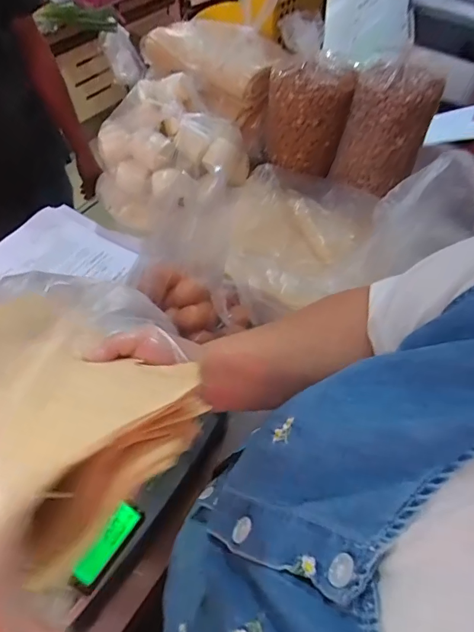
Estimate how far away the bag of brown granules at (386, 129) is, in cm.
72.6
